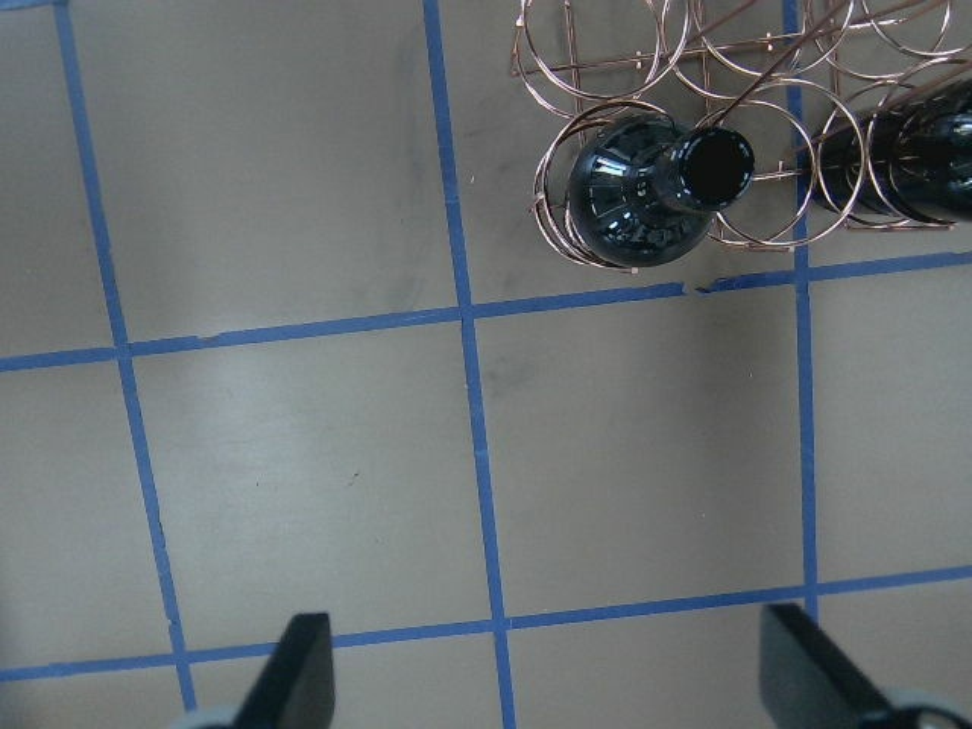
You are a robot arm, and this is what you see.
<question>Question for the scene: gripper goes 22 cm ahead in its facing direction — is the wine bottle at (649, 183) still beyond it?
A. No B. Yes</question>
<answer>A</answer>
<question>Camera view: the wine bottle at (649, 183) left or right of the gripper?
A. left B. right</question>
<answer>B</answer>
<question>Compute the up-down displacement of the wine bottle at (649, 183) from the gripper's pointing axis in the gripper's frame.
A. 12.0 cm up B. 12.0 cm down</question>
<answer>A</answer>
